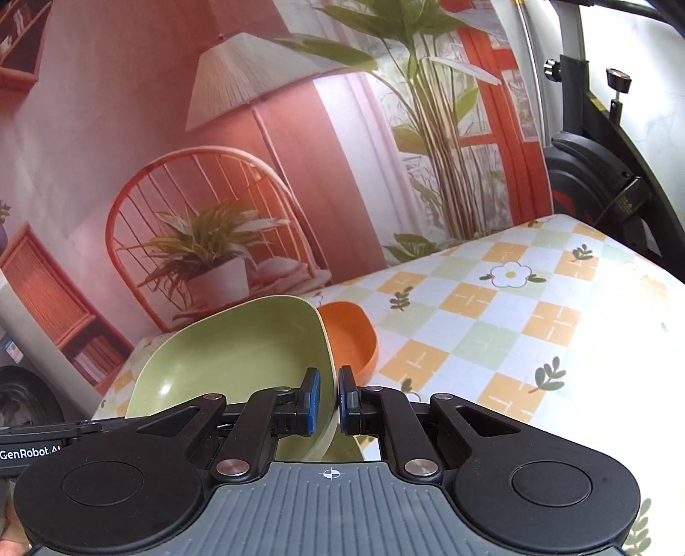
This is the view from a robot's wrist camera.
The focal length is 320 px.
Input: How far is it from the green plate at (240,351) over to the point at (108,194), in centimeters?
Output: 51.0 centimeters
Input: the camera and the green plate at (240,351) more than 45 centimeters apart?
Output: no
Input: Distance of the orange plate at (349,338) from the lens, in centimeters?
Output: 39.6 centimeters
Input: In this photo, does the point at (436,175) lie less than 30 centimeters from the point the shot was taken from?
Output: no
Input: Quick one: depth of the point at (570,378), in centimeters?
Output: 22.4 centimeters
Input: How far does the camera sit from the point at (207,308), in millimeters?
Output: 680 millimeters
